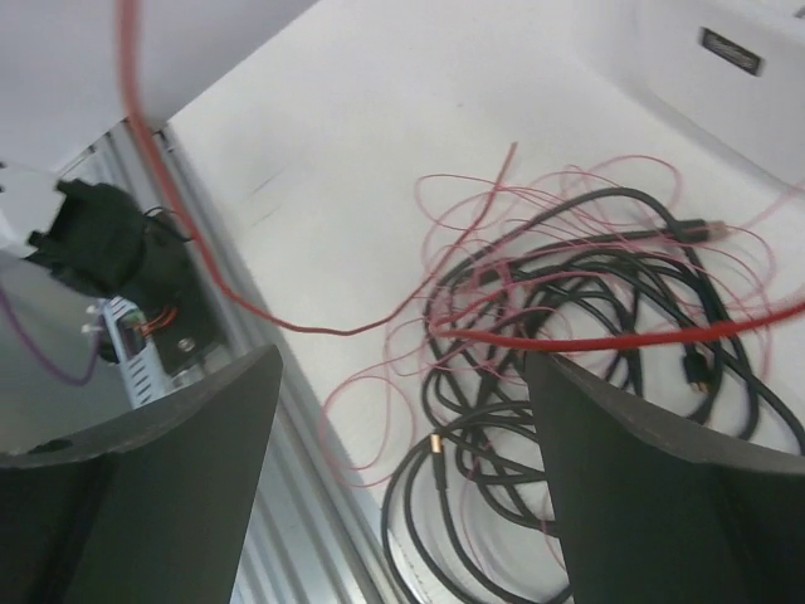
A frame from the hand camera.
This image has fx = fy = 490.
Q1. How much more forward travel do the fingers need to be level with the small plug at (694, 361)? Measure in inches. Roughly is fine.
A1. 4

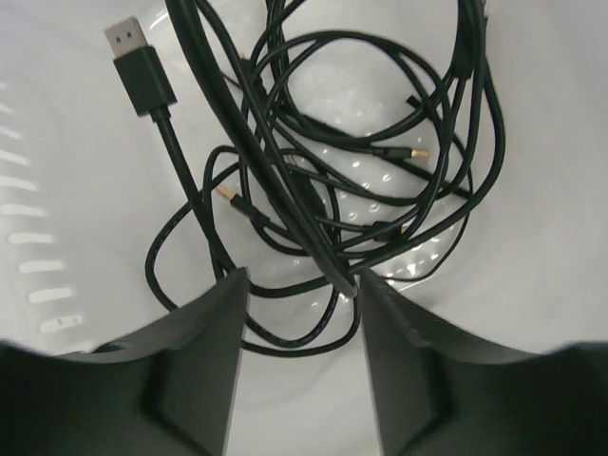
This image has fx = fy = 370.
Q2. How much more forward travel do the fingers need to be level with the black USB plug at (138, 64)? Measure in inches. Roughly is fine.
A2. 4

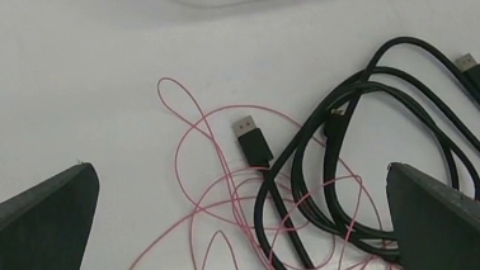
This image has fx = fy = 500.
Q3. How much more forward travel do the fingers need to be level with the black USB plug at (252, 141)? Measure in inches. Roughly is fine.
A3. 6

